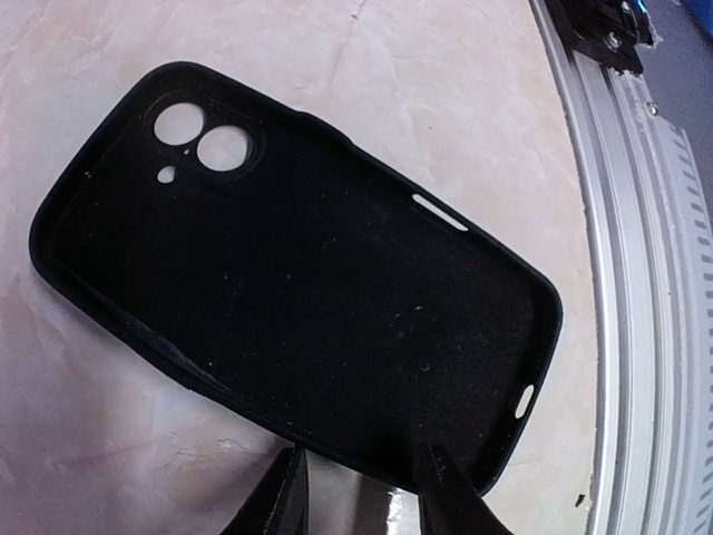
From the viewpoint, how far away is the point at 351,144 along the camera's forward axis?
0.387 ft

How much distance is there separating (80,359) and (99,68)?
96 mm

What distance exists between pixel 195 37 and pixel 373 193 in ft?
0.28

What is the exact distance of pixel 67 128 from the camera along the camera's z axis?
0.10 meters

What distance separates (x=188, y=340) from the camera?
94 mm

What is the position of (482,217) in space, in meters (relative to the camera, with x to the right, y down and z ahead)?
(0.043, -0.017, 0.129)

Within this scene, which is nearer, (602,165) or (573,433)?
(573,433)

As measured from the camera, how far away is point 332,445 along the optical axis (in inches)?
3.86

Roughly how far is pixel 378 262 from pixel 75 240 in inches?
3.45

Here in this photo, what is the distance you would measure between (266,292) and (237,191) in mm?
30

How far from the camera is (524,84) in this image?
0.15 metres

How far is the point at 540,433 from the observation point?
0.12 m

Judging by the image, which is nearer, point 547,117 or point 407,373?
point 407,373

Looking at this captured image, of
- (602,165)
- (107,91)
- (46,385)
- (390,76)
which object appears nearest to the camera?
(46,385)

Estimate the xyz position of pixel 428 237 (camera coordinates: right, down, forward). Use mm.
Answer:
(21, -9, 118)

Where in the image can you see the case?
(290, 290)

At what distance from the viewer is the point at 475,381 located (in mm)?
113

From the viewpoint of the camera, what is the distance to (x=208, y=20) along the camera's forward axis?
0.12 m
